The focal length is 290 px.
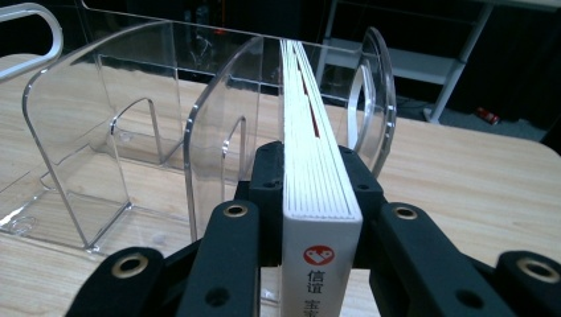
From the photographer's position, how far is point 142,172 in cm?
27.0

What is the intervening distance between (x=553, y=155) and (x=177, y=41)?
0.47 meters

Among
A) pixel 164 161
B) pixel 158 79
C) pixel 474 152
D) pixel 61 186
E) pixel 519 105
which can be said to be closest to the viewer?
pixel 61 186

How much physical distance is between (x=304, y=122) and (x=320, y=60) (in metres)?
0.12

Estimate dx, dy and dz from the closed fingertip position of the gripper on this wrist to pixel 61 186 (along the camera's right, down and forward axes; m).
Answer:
(-0.131, 0.007, 0.047)

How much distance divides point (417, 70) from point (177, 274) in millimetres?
1847

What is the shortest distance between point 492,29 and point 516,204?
1900 millimetres

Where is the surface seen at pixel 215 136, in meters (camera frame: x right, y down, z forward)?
(-0.035, -0.012, 0.157)

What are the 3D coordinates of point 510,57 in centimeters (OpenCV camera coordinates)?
(140.2, -62.1, 173.1)

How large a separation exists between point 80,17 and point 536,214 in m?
0.45

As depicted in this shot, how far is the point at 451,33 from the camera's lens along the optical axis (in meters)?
1.58

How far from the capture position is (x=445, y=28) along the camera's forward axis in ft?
5.14

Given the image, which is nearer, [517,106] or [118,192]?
[118,192]

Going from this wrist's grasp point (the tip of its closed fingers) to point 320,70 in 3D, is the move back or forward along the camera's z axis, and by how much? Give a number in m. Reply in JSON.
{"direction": "forward", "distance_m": 0.114}

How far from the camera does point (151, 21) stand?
0.21 meters

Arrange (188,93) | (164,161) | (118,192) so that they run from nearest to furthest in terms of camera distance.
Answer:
1. (118,192)
2. (164,161)
3. (188,93)

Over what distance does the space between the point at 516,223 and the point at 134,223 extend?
0.34 m

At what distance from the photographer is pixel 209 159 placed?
0.16 meters

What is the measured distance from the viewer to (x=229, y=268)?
0.06m

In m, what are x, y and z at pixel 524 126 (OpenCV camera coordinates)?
(1.684, -0.229, 1.954)

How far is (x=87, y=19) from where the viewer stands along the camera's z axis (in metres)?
0.24

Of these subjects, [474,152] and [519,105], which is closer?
[474,152]

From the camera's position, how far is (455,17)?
1.53 m

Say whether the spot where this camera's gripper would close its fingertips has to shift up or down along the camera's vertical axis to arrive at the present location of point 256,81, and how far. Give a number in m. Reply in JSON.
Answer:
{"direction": "up", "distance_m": 0.072}

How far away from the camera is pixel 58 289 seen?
0.18 meters

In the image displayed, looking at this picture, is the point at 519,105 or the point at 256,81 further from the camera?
the point at 519,105

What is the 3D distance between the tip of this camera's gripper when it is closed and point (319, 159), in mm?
24
